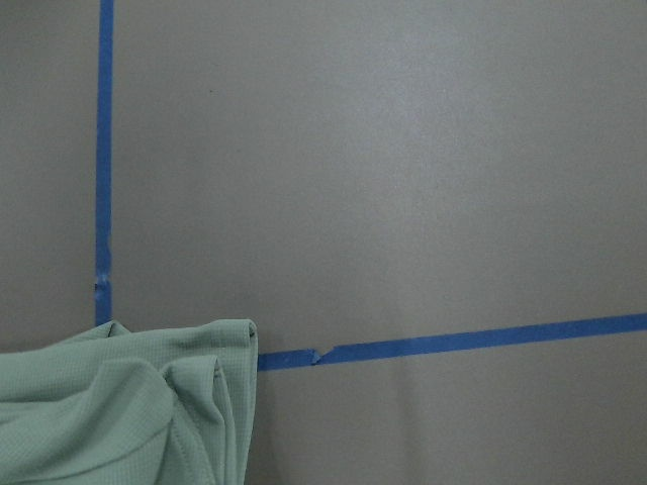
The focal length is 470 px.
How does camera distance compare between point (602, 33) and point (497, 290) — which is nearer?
point (497, 290)

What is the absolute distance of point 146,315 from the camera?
11.15 inches

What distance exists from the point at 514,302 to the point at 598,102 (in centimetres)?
15.4

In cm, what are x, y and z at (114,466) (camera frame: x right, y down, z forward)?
(-11.1, 11.9, 24.6)

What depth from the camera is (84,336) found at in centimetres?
27.8

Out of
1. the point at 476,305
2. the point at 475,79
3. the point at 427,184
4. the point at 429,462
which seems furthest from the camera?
the point at 475,79

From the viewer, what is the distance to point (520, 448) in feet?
0.859

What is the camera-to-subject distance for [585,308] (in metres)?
0.282

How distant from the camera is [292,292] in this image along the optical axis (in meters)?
0.287

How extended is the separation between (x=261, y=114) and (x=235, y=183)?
5.2cm

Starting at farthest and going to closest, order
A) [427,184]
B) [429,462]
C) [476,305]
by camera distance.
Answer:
[427,184] → [476,305] → [429,462]

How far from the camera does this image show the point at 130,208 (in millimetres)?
302

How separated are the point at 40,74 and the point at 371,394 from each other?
31.3 centimetres

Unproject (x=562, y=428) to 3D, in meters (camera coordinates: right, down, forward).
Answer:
(0.135, 0.107, 0.265)

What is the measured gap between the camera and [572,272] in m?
0.288

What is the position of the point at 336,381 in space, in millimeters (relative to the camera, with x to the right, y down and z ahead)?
(7, 82, 273)

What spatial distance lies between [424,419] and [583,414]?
0.300ft

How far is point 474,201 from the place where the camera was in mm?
300

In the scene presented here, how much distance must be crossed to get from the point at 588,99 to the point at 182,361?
1.030 feet

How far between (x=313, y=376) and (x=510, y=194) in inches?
6.66

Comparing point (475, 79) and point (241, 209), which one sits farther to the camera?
point (475, 79)

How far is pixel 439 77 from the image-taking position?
325mm

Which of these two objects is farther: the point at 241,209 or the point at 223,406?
the point at 241,209
